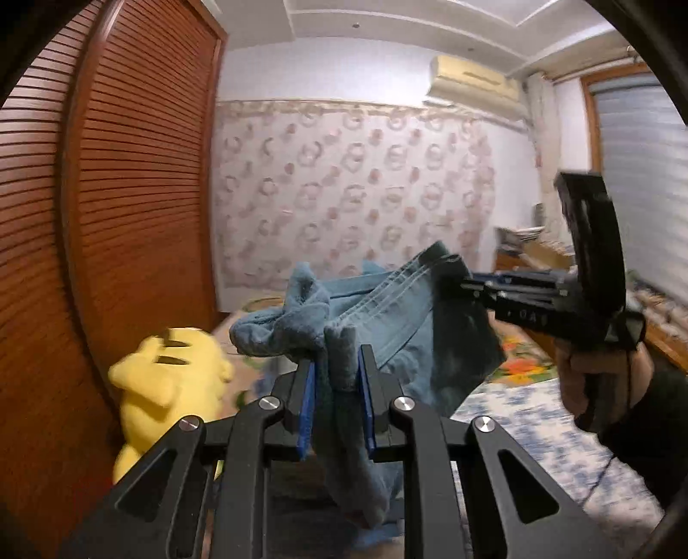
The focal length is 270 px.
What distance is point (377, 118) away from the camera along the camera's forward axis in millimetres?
1652

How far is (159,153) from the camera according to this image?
57.8 centimetres

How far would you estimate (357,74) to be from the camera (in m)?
1.533

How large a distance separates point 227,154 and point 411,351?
206.0cm

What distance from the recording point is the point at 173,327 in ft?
2.474

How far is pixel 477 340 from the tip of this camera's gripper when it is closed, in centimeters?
11.3

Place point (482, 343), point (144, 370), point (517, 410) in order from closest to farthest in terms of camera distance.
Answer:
point (482, 343)
point (517, 410)
point (144, 370)

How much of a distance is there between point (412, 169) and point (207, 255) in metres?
1.539

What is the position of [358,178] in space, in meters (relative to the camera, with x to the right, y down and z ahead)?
(0.152, -0.797, 1.799)

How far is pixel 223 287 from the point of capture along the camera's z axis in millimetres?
2035

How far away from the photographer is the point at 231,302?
2.075 m

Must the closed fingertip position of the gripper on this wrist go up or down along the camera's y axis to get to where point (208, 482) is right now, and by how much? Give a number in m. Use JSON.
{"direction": "down", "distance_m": 0.020}

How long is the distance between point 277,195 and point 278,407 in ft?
6.330

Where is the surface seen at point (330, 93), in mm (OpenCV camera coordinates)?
(-54, -1456, 1589)

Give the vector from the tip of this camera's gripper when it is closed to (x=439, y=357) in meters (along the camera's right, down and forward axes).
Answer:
(0.068, 0.010, 0.033)

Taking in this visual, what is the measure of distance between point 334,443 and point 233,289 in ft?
6.911

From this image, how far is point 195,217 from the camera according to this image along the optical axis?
86.8 cm

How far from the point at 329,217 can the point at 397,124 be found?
89.0 cm

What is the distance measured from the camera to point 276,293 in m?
2.048

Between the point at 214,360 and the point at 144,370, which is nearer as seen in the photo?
the point at 144,370

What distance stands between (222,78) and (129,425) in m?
2.360

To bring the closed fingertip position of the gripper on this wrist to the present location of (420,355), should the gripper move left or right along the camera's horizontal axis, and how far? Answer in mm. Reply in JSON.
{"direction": "right", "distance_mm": 53}

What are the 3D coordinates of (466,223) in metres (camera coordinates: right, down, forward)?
(1.022, -0.522, 1.883)

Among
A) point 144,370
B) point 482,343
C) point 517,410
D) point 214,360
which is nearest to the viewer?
point 482,343

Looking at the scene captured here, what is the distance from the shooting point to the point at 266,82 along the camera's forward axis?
154.1 centimetres

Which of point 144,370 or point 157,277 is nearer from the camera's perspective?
point 144,370

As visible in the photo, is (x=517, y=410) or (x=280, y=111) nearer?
(x=517, y=410)
